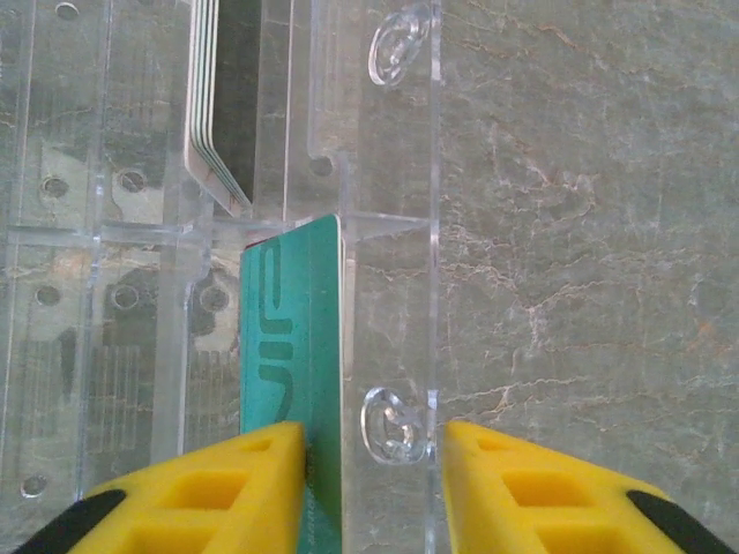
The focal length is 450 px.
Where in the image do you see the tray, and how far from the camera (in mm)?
(393, 173), 209 mm

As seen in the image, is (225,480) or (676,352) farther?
(676,352)

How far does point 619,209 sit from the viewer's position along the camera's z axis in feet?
0.904

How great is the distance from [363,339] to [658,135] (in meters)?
0.250

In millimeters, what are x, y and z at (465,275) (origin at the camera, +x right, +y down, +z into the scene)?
(45, 1, 223)

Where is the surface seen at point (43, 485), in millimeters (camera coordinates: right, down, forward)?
(-109, 70, 147)

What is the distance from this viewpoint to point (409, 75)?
0.215 meters

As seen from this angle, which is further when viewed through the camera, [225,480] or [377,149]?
[377,149]

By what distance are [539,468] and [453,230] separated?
0.160 m

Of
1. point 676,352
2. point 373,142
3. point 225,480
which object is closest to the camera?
point 225,480

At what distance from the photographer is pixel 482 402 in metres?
0.224

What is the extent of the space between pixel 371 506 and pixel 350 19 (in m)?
0.218

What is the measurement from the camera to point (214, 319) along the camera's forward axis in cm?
17.3

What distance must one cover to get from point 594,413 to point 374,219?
17.2cm

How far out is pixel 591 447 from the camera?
254mm

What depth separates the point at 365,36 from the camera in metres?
0.207

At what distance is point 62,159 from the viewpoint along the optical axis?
154mm

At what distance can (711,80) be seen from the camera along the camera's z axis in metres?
0.326
